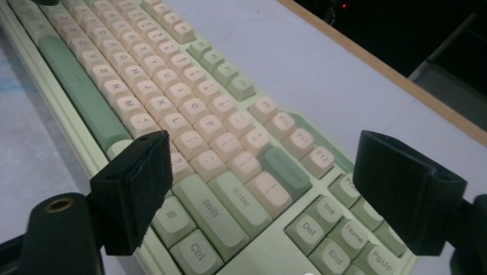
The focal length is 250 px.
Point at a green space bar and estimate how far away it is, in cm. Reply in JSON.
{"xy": [102, 122], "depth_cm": 15.5}
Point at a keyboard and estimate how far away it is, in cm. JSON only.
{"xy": [265, 213], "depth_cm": 14.2}
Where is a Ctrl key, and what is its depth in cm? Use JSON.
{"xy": [193, 252], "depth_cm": 12.1}
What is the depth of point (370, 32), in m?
1.60
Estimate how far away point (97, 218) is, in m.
0.07
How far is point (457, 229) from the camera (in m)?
0.06
